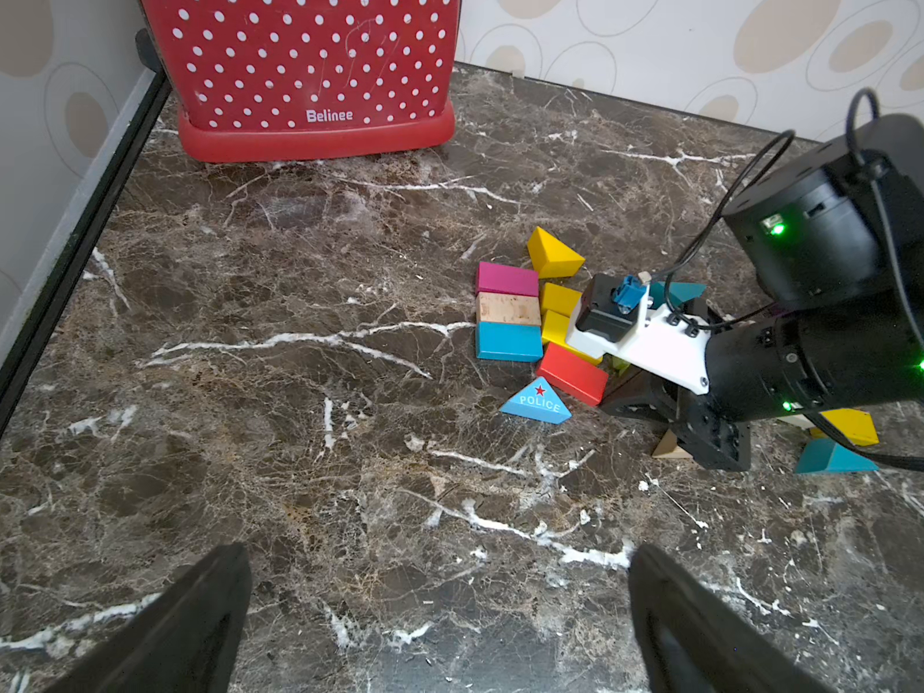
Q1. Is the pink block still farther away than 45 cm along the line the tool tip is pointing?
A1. No.

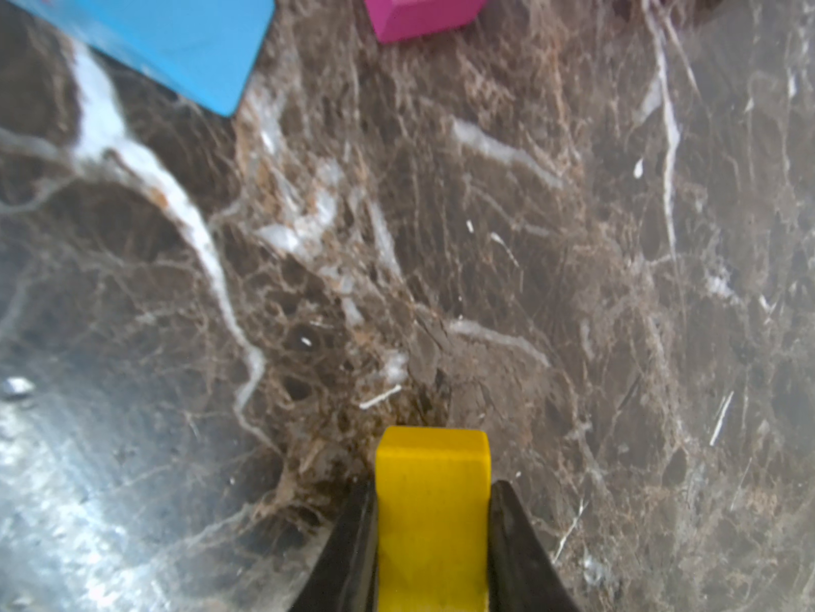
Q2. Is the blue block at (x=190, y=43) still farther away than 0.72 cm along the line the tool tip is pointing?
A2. Yes.

